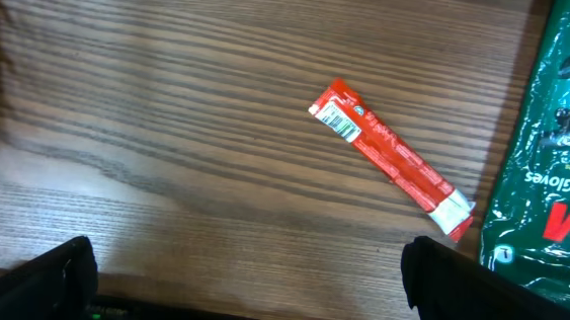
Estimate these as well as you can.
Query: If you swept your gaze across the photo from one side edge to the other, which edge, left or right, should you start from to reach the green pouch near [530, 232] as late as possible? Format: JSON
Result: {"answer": "left"}
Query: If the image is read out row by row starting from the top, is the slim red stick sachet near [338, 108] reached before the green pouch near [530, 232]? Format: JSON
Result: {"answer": "yes"}
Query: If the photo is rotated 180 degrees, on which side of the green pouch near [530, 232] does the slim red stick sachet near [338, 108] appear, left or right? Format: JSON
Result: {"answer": "right"}
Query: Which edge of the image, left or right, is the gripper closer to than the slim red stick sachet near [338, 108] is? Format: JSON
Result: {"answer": "left"}
